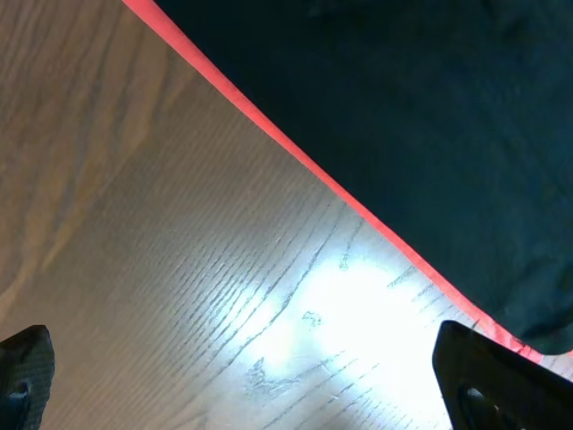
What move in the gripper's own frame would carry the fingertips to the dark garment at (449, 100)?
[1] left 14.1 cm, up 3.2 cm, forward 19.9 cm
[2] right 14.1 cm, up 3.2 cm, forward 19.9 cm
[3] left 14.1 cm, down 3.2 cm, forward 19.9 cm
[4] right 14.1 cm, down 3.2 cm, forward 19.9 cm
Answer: 2
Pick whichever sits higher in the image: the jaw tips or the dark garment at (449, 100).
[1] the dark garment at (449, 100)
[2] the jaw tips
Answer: 1
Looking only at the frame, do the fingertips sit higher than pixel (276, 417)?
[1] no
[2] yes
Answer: 2
